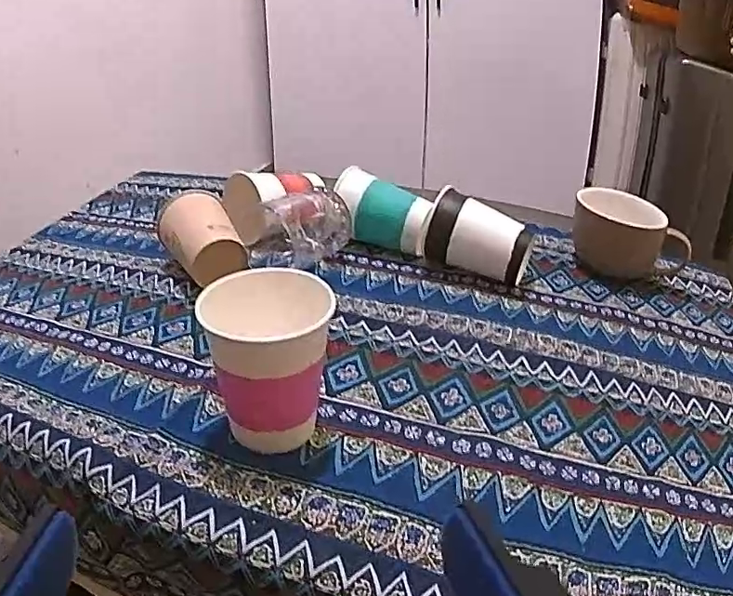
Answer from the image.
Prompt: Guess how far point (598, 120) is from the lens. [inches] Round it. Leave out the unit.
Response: 60

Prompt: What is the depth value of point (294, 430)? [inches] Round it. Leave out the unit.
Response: 13

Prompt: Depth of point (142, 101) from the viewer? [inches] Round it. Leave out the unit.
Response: 47

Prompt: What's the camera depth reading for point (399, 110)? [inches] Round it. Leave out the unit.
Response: 66

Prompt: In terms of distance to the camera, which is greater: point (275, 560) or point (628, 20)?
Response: point (628, 20)

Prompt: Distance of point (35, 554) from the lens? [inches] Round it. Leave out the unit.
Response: 3

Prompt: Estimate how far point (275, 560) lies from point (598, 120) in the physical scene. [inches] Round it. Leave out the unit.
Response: 64

